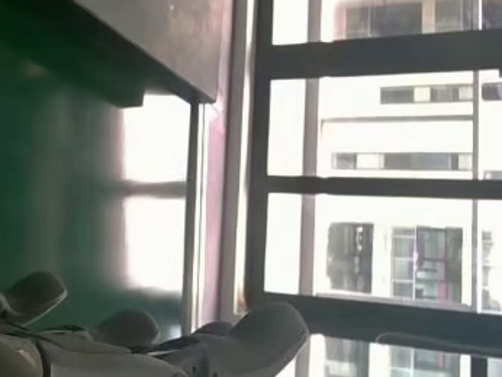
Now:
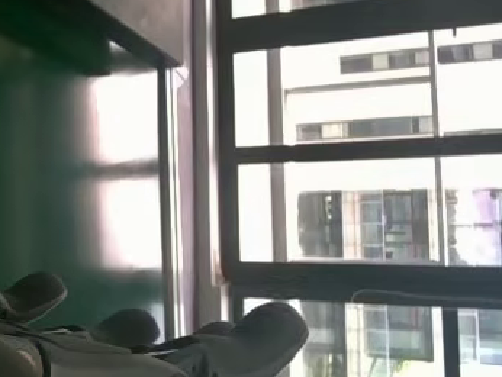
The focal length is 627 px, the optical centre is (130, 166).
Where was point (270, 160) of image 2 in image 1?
[302, 190]
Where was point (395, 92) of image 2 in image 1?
[435, 127]
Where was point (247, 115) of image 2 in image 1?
[281, 142]
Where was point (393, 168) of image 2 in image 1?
[428, 206]
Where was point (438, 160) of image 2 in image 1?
[475, 202]
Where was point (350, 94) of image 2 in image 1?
[388, 127]
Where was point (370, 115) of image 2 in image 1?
[408, 148]
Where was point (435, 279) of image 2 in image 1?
[465, 325]
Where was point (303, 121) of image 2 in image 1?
[339, 149]
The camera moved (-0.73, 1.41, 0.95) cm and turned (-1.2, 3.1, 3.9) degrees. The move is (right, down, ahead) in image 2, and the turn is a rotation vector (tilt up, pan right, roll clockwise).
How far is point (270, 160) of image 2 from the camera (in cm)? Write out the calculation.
Match in image 1: (302, 190)
Lens distortion: small
With the camera's turn undone = (302, 190) rotated by (1.2, -3.1, -3.9) degrees = (267, 166)
Shift in y = 166 - 160 = 6 px, too small to triangulate
Depth ≈ 237.9 cm
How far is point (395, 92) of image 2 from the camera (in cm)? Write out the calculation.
Match in image 1: (435, 127)
Lens distortion: small
With the camera's turn undone = (435, 127) rotated by (1.2, -3.1, -3.9) degrees = (391, 96)
Shift in x = 391 - 395 = -4 px, too small to triangulate
Depth ≈ 220.5 cm
